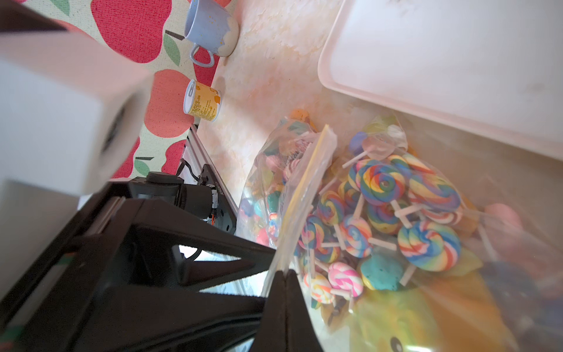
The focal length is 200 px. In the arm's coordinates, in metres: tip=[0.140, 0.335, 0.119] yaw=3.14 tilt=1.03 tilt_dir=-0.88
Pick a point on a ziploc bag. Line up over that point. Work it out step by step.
Ziploc bag: pixel (425, 274)
Spot straight below the gripper: (283, 282)
Offset right in the image ~ 0.043 m
Offset up in the image ~ 0.001 m
Image right, in the arm's axes = (cos(yaw), sin(yaw)) = (cos(3.14), sin(3.14)) = (-1.000, 0.002)
Image up, in the arm's axes = (-sin(yaw), cos(yaw)) = (-0.002, -1.000)
Move = offset right * image right + offset up * image up = 0.043 * (-1.000, 0.002) + 0.001 * (-0.002, -1.000) = (-0.043, -0.001) m
New position = tip + move = (0.140, 0.335) + (-0.043, -0.001) = (0.097, 0.334) m
Length of the move = sqrt((-0.043)**2 + (-0.001)**2) = 0.043 m
Lined up before the move (within 0.02 m)? 0.043 >= 0.02, so no
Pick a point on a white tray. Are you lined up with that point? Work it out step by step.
White tray: pixel (460, 62)
Spot straight below the gripper: (283, 282)
Offset right in the image ~ 0.076 m
Offset up in the image ~ 0.132 m
Image right, in the arm's axes = (cos(yaw), sin(yaw)) = (cos(3.14), sin(3.14)) = (-1.000, 0.002)
Image up, in the arm's axes = (-sin(yaw), cos(yaw)) = (-0.002, -1.000)
Move = offset right * image right + offset up * image up = 0.076 * (-1.000, 0.002) + 0.132 * (-0.002, -1.000) = (-0.076, -0.132) m
New position = tip + move = (0.140, 0.335) + (-0.076, -0.132) = (0.064, 0.203) m
Length of the move = sqrt((-0.076)**2 + (-0.132)**2) = 0.152 m
Lined up (within 0.02 m)? 0.152 >= 0.02, so no
